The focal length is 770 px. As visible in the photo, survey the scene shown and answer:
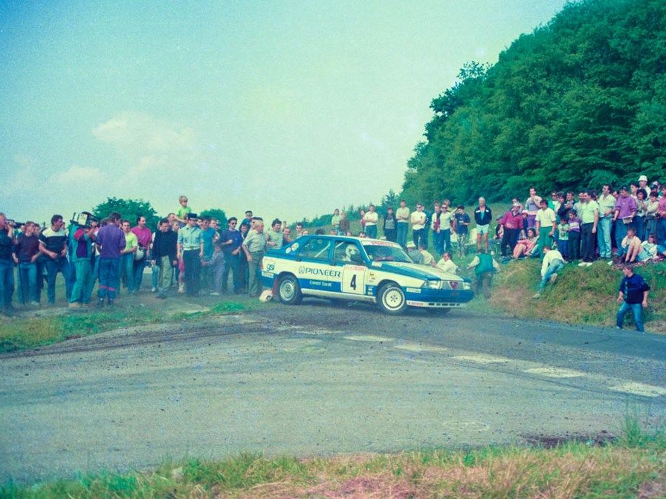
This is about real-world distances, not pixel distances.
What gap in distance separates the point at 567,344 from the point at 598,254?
7.00 m

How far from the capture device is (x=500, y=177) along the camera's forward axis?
55.8m

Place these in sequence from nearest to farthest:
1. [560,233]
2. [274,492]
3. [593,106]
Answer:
[274,492], [560,233], [593,106]

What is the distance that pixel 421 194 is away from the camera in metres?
71.3

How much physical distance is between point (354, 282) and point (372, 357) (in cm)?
599

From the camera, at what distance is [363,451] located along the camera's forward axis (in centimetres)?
662

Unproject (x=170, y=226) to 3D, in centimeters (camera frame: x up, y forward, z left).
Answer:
(62, 2029, 428)

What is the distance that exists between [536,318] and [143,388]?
37.6 ft

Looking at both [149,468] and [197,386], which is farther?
[197,386]

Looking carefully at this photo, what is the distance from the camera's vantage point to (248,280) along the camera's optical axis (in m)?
21.6

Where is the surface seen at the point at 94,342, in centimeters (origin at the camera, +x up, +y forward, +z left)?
(-157, 1296, 402)

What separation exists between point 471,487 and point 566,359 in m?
7.43

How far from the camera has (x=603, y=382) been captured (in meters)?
10.2

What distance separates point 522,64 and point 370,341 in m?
45.7

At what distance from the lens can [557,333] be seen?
14.7 m

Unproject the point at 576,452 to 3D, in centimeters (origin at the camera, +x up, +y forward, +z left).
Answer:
(-159, 599, -191)

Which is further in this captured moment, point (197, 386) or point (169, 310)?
point (169, 310)

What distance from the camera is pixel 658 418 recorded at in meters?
8.07

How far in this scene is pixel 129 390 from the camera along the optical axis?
354 inches

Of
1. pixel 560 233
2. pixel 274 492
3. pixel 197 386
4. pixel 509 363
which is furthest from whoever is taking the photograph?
pixel 560 233

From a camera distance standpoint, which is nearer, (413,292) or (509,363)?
(509,363)

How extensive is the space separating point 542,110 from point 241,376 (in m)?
45.0

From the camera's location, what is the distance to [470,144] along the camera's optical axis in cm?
6074
